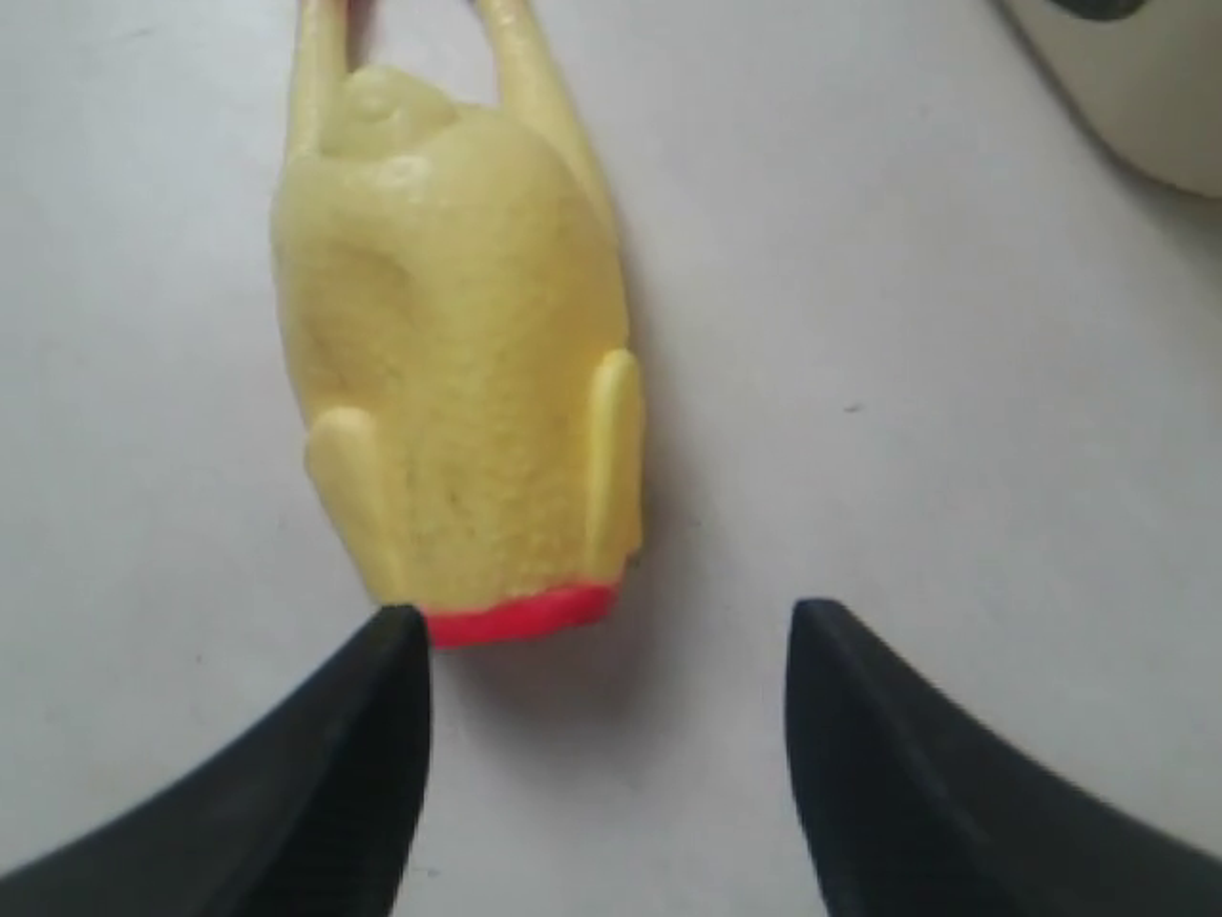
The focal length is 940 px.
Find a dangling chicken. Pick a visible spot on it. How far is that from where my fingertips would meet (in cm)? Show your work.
Where the fingertips would meet: pixel (604, 667), depth ≈ 12.0 cm
Dangling chicken: pixel (464, 373), depth ≈ 19.1 cm
Forward = object depth - fingertip depth = 19.1 - 12.0 = 7.1 cm
Right of the fingertips ≈ -2.9 cm
Down from the fingertips ≈ -4.1 cm
Straight-line distance = sqrt(forward^2 + right^2 + down^2) = sqrt(7.1^2 + (-2.9)^2 + (-4.1)^2) = 8.7 cm
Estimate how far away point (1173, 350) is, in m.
0.255
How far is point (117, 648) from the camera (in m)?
0.241
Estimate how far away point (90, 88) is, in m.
0.279
